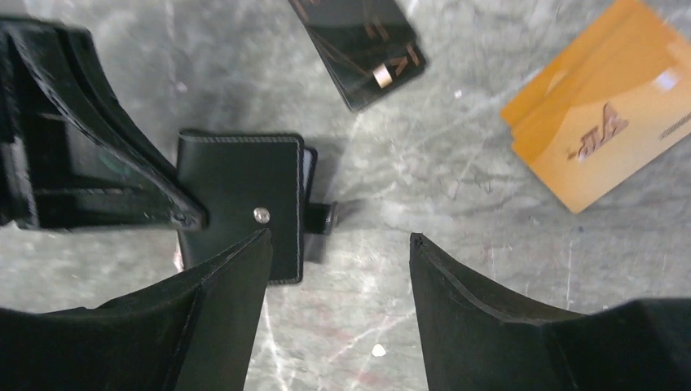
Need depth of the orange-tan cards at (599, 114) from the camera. approx. 19.0 cm
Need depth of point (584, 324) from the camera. approx. 4.0 cm
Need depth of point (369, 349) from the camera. approx. 25.5 cm
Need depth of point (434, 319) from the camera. approx. 9.8 cm
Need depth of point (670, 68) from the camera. approx. 17.9 cm
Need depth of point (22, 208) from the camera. approx. 17.4 cm
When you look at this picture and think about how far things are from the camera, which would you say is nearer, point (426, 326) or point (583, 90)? point (426, 326)
